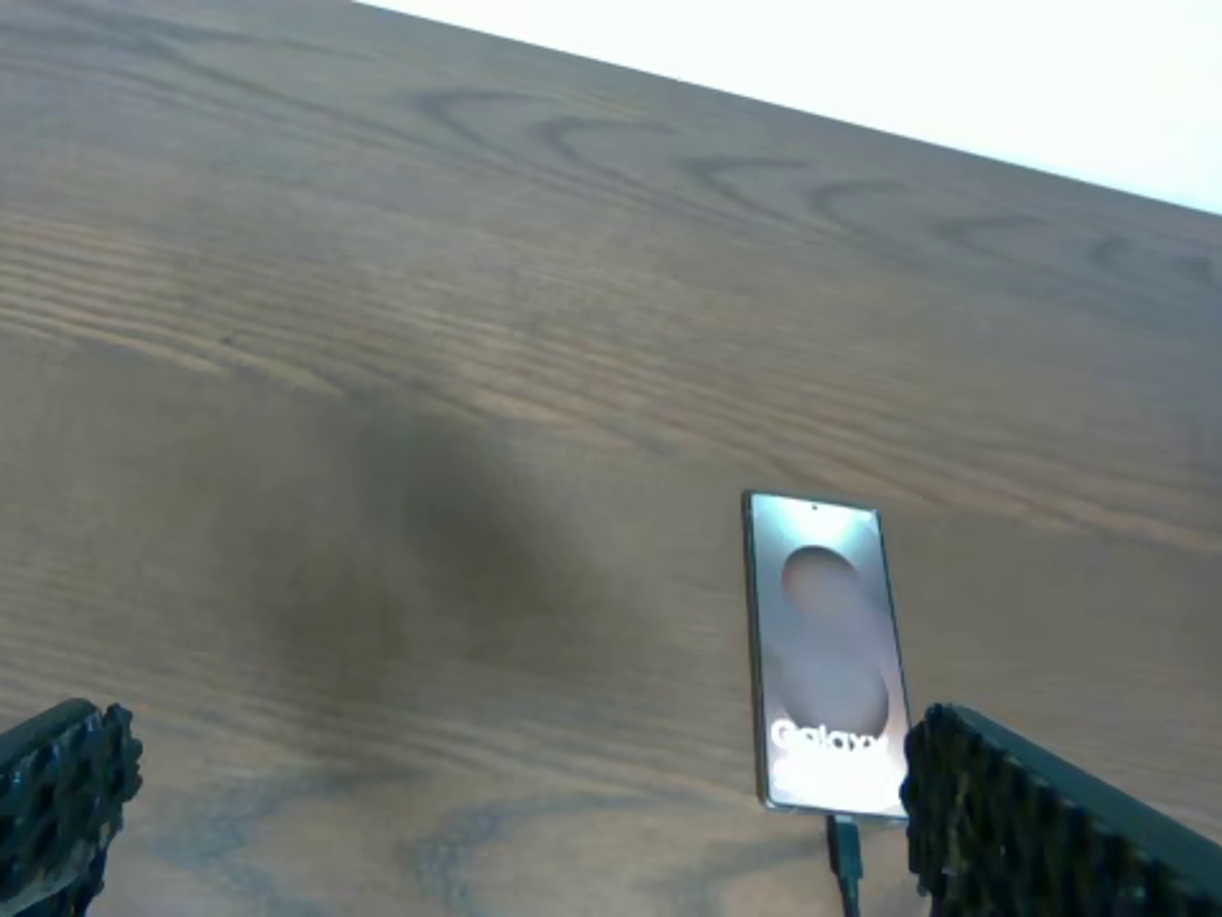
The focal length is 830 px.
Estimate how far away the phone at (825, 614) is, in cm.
42.3
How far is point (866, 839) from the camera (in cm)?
37.3
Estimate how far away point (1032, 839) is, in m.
0.076
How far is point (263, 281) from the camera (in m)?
0.460
